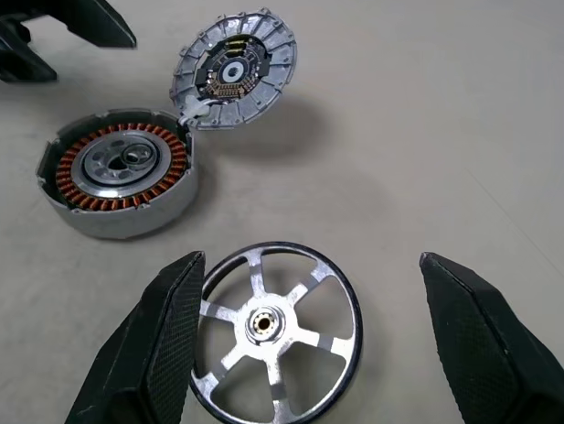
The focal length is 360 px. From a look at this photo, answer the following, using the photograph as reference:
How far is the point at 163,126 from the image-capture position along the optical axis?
0.217m

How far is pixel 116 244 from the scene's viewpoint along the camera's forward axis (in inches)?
7.22

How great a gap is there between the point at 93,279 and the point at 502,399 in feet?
0.544

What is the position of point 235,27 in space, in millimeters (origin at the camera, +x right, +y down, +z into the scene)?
(-29, -114, 221)

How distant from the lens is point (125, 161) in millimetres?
192

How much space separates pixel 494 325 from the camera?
72 mm

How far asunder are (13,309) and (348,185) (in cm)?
18.0

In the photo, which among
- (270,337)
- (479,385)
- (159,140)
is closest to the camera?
(479,385)

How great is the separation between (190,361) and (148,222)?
4.20 inches

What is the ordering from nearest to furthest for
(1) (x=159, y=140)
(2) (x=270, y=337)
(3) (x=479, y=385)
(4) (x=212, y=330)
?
(3) (x=479, y=385) → (2) (x=270, y=337) → (4) (x=212, y=330) → (1) (x=159, y=140)

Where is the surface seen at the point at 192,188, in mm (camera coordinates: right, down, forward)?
(-49, -13, 196)

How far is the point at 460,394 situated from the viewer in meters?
0.081

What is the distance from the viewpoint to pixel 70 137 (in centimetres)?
20.6

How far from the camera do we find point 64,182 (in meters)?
0.182

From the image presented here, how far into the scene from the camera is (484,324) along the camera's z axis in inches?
2.91

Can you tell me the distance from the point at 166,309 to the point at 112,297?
105 millimetres

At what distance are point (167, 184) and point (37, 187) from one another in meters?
0.085

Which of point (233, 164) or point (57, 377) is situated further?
point (233, 164)

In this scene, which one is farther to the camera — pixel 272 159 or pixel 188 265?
pixel 272 159

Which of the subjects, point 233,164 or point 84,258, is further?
point 233,164

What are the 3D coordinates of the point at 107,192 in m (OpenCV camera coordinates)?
(-0.087, -0.010, 0.176)

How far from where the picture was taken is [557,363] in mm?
67
